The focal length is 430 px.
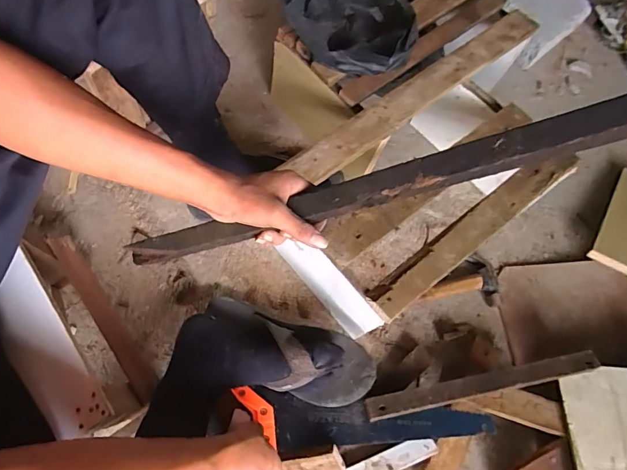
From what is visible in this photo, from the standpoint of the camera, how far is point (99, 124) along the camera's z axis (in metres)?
0.36

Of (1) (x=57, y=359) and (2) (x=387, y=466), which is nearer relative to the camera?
(1) (x=57, y=359)

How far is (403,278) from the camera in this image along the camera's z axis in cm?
56.2

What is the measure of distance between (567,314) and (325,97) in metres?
0.53

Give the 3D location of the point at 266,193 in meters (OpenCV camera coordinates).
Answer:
(-0.050, -0.041, 0.438)

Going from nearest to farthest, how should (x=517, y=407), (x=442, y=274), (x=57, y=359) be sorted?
(x=57, y=359) < (x=442, y=274) < (x=517, y=407)

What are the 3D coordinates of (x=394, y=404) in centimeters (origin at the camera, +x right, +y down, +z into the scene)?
(11.0, 24.0, 61.8)

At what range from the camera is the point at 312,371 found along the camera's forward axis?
0.58m

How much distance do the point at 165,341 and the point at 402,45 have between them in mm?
572

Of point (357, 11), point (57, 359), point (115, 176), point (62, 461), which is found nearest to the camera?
point (62, 461)

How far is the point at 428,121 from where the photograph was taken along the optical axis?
853mm

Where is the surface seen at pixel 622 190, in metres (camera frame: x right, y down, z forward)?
(0.554, -0.078, 0.876)

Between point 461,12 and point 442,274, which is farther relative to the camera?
point 461,12

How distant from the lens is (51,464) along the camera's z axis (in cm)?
31.1

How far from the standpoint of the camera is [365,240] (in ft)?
1.89

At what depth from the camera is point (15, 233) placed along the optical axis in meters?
0.40

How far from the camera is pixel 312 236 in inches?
17.55

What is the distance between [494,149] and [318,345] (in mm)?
324

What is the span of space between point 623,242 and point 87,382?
87.1 cm

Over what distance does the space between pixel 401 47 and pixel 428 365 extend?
459 mm

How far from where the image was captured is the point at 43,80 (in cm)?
32.9

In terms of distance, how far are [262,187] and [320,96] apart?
1.151ft

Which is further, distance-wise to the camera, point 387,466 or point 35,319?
point 387,466
